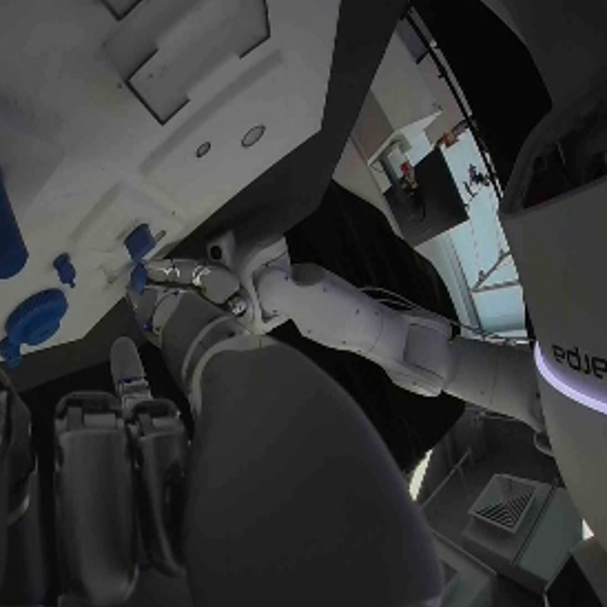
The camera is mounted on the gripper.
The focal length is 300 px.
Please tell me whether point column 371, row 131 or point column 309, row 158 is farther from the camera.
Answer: point column 371, row 131
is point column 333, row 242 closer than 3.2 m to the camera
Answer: yes
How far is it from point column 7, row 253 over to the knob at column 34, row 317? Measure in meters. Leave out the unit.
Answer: 0.16
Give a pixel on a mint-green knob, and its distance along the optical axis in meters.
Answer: not in frame
